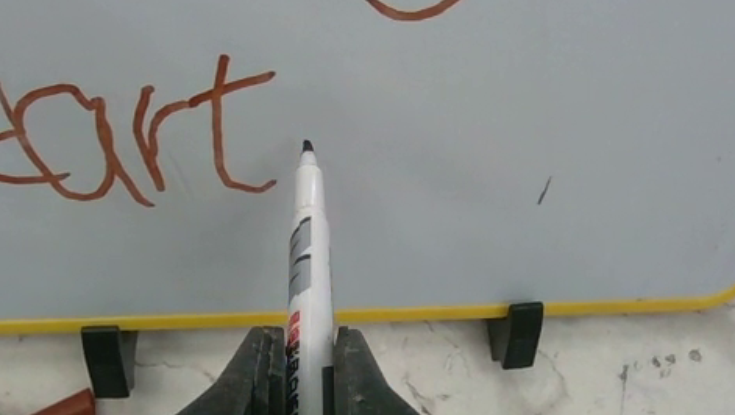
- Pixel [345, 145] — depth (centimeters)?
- It's about 22.1 centimeters away.
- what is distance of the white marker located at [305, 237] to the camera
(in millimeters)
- The camera is 161 millimeters from the white marker located at [305, 237].
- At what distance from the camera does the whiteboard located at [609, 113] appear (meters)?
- It's about 0.228 meters away.
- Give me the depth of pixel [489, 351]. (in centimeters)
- Its depth is about 28.8 centimeters.
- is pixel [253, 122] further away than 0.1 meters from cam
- Yes.
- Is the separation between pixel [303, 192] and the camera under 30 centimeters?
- Yes.
